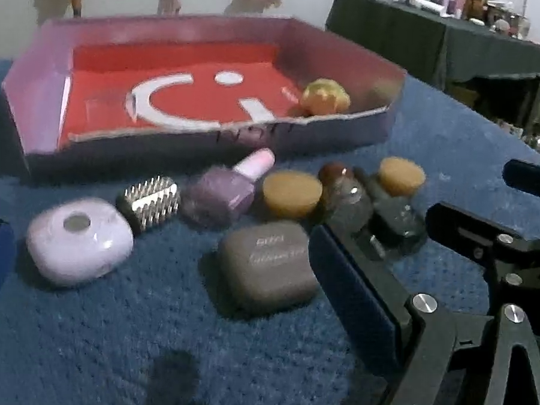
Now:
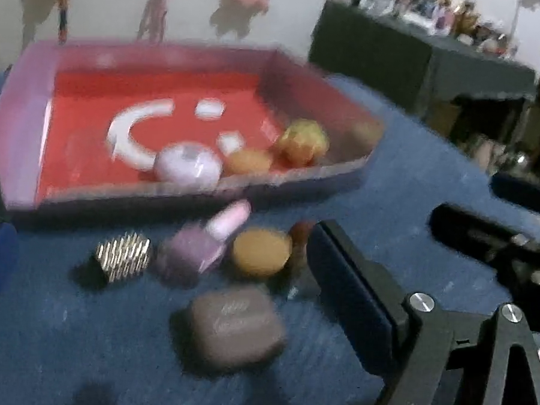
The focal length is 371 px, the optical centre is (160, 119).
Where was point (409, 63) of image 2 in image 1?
[423, 46]
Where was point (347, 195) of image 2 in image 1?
[373, 147]
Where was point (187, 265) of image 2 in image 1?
[216, 205]
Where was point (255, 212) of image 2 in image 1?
[281, 161]
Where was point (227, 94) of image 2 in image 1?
[245, 65]
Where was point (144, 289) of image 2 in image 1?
[171, 232]
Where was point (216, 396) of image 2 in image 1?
[256, 339]
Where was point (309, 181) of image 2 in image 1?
[335, 122]
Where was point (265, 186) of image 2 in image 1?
[291, 125]
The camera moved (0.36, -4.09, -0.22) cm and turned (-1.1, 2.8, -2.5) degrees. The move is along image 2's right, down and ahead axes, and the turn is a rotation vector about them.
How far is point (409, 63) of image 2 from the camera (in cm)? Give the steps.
In image 1: (423, 46)
Lens distortion: too large to triangulate
Estimated depth ~ 106.2 cm
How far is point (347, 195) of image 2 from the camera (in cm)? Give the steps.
In image 1: (373, 147)
Lens distortion: too large to triangulate
Estimated depth ~ 29.6 cm
